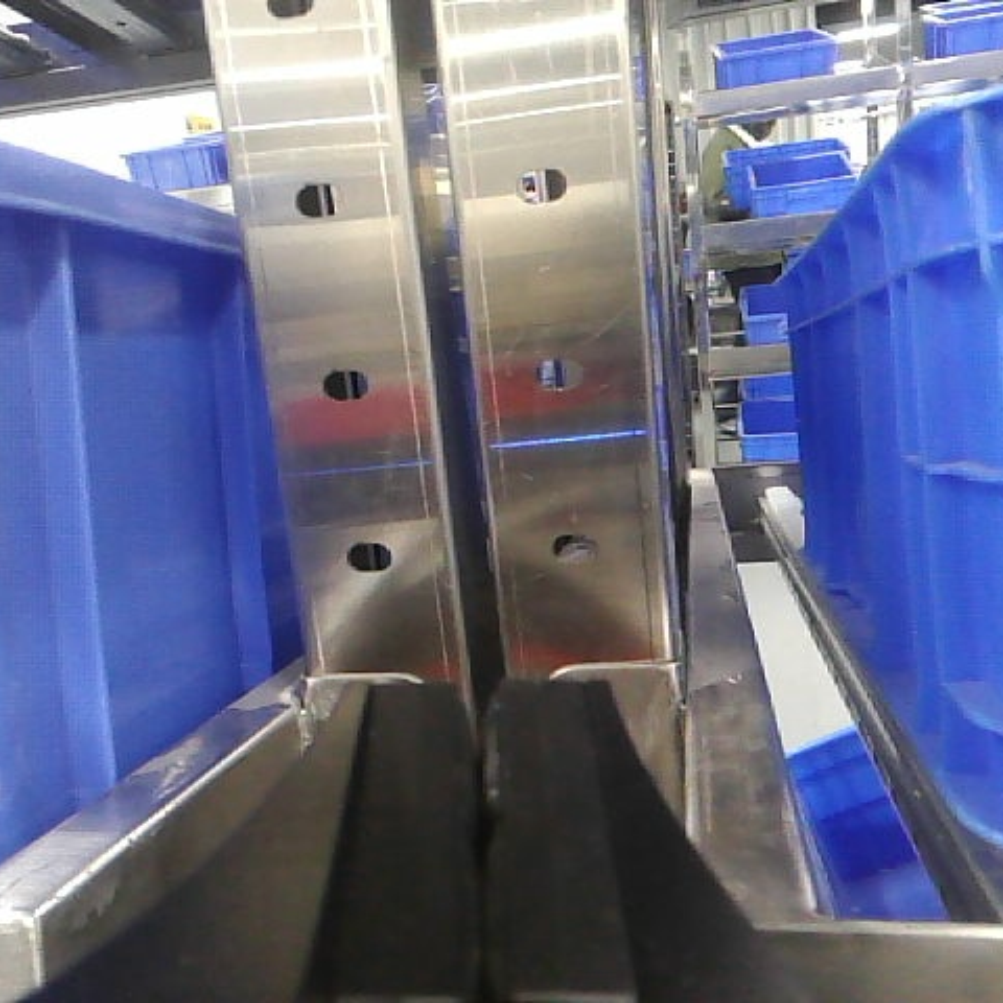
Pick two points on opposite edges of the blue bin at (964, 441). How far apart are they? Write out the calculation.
Real size ≈ 17.2 cm
Edges: (964, 101), (964, 820)
Size in the image = 820 - 101 = 719 px
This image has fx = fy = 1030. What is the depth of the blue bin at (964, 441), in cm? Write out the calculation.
Distance = focal length × real size / size in the image = 1030 × 17.2 / 719 = 24.6 cm
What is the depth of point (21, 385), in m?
0.250
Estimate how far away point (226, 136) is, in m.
0.309
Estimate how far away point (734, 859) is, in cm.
22.3
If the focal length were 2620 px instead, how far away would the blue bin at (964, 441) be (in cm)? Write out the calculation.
Distance = focal length × real size / size in the image = 2620 × 17.2 / 719 = 62.7 cm
